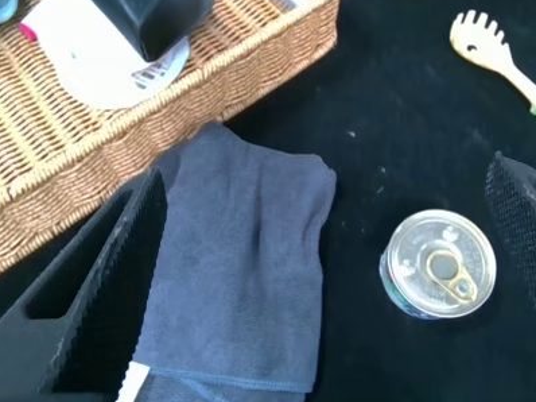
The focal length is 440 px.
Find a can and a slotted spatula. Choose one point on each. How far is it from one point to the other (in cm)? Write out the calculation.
Can: at (438, 261), depth ≈ 26.6 cm
Slotted spatula: at (477, 35), depth ≈ 35.8 cm
Difference across the image ≈ 18.3 cm
Depth difference = 35.8 - 26.6 = 9.2 cm
Distance = sqrt(difference across the image^2 + depth difference^2) = sqrt(18.3^2 + 9.2^2) = 20.5 cm
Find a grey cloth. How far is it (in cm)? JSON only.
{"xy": [228, 343], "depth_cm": 26.2}
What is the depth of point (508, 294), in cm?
29.3
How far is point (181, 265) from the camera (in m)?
0.273
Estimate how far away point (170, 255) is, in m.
0.275
